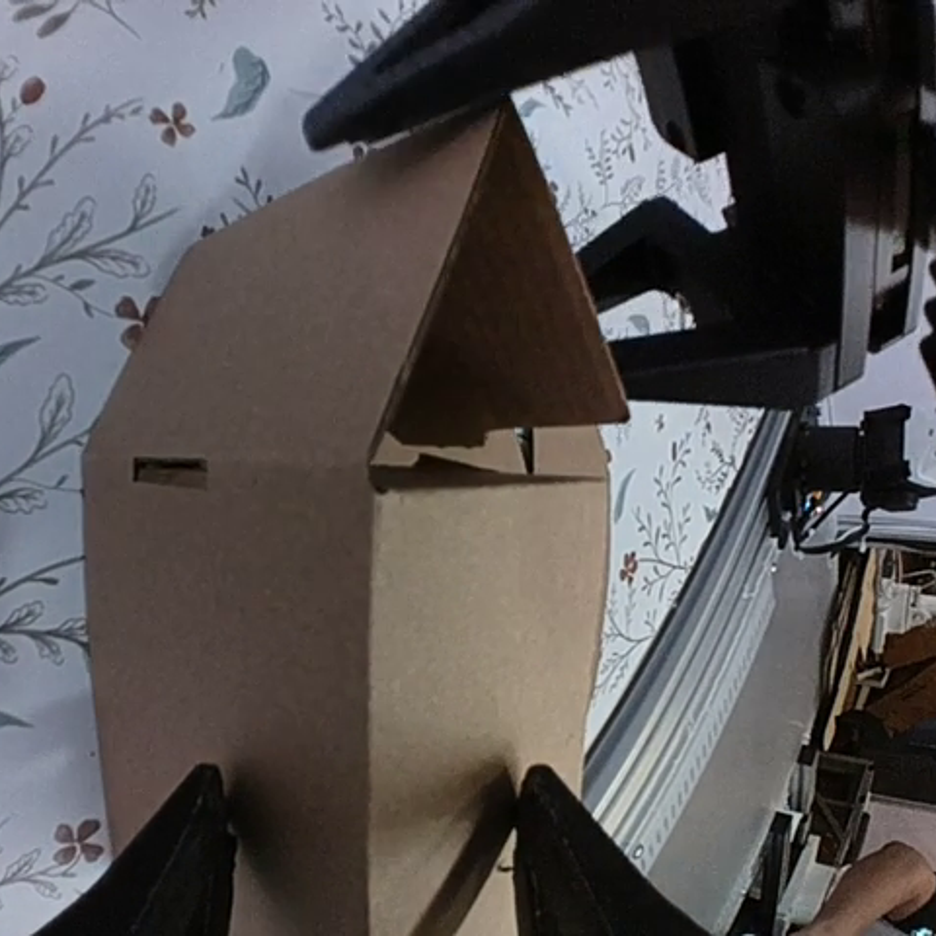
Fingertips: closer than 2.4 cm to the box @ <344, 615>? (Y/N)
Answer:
N.
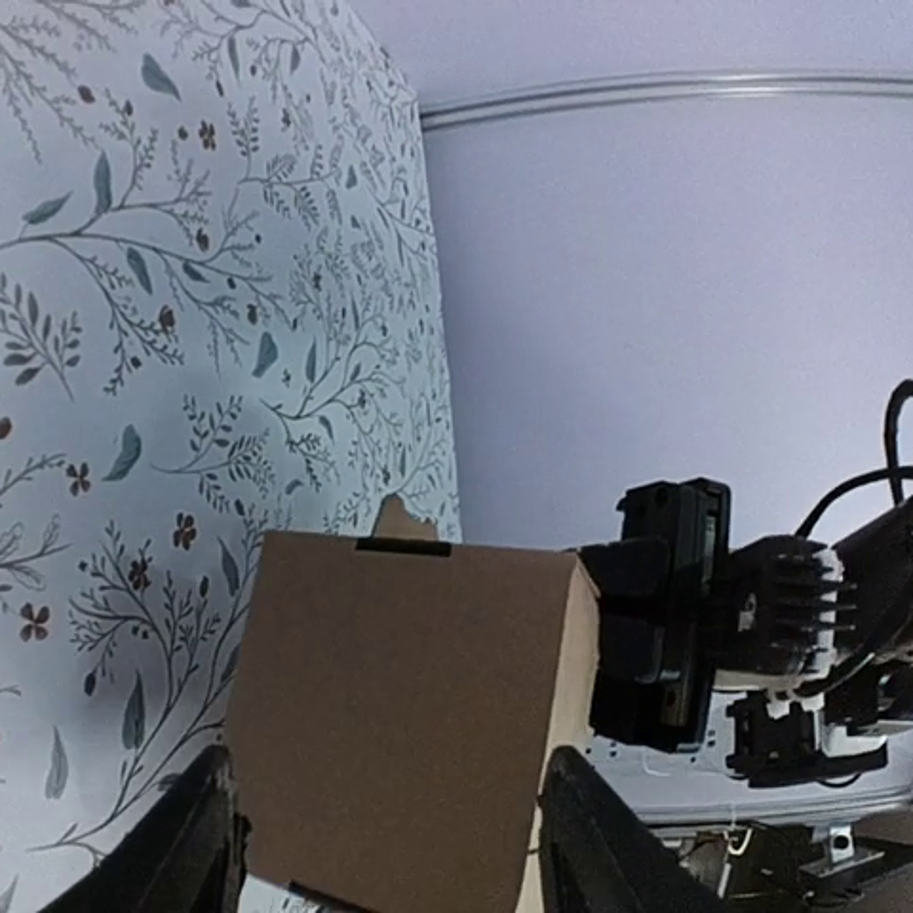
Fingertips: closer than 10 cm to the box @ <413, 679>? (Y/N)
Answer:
Y.
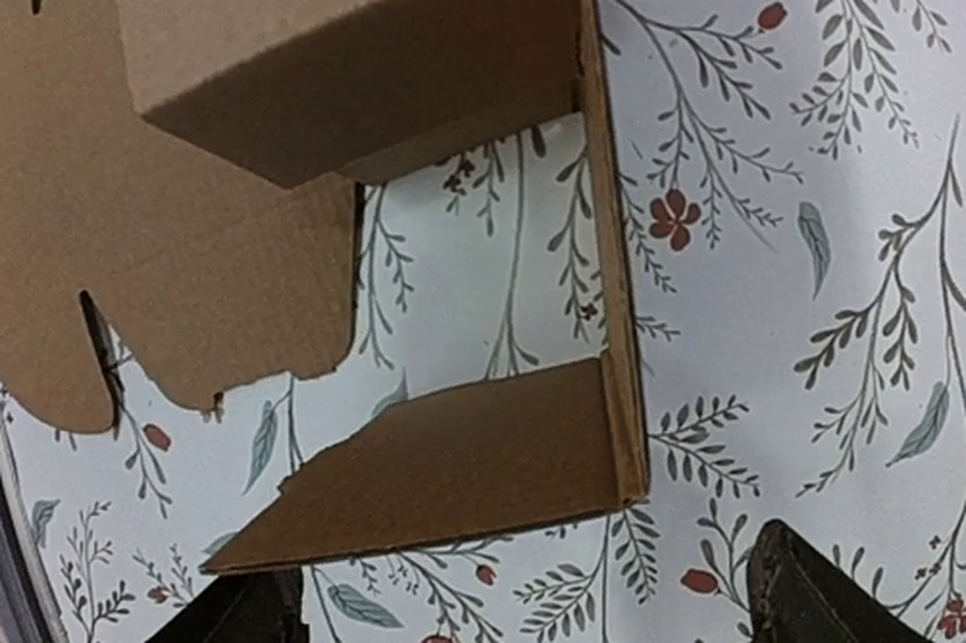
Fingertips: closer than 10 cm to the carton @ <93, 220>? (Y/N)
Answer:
N.
